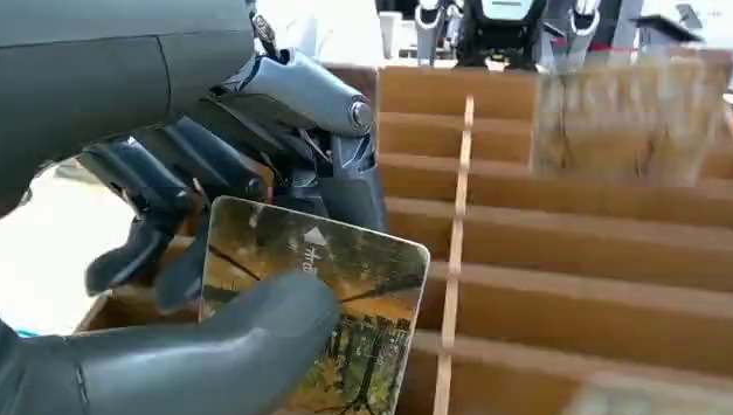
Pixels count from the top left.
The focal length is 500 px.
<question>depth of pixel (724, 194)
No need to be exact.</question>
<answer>About 7 in from the camera.</answer>
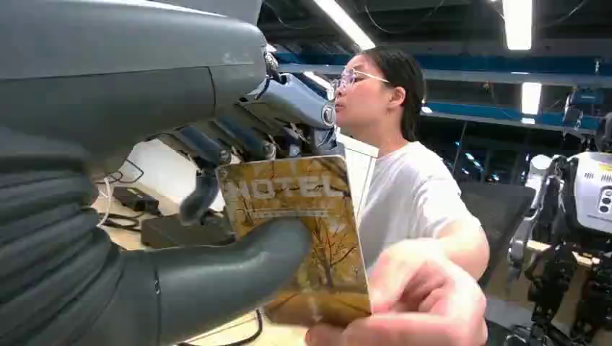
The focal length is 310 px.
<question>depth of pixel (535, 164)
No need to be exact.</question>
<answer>About 55 in from the camera.</answer>
